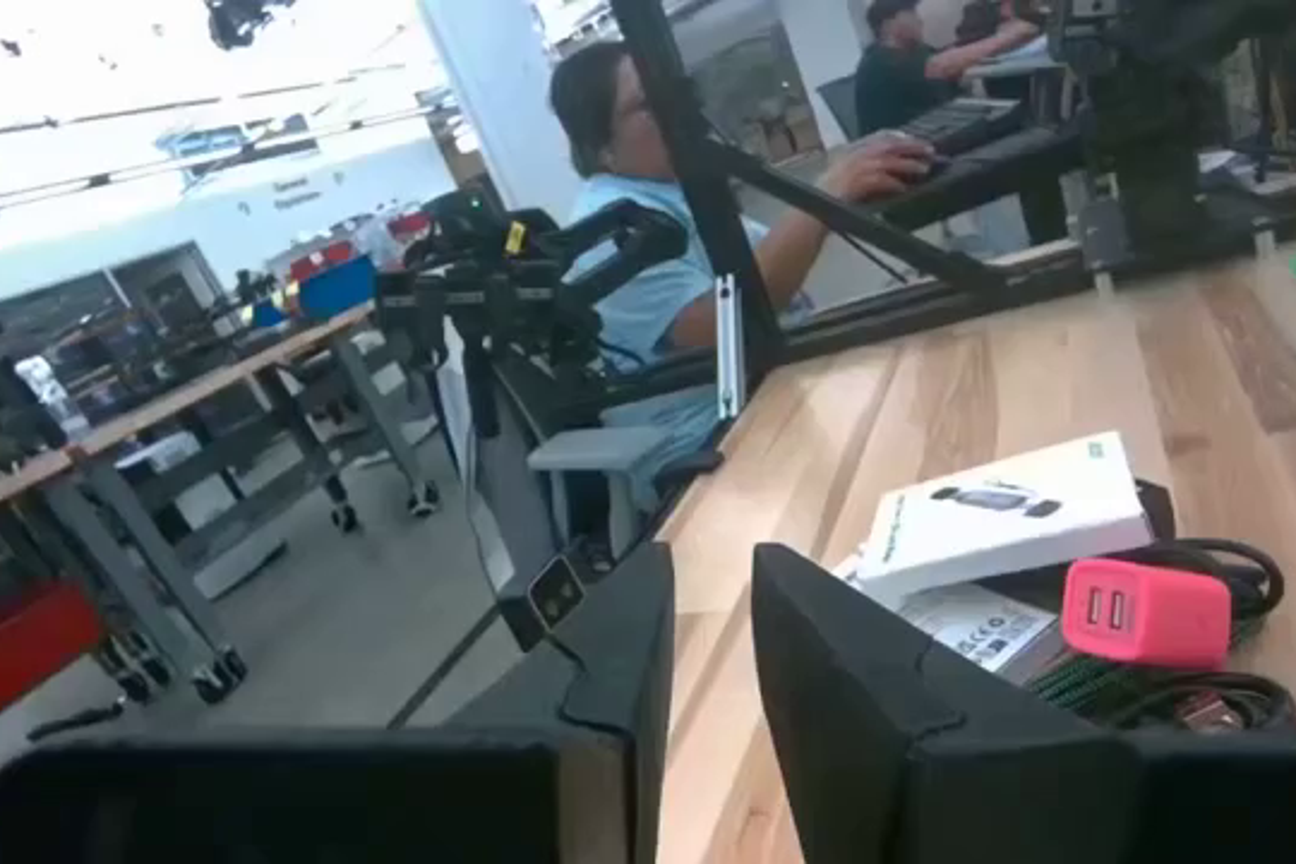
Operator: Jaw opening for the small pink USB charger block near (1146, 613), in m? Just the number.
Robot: 0.033
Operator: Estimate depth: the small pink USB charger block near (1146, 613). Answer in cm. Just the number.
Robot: 25.7
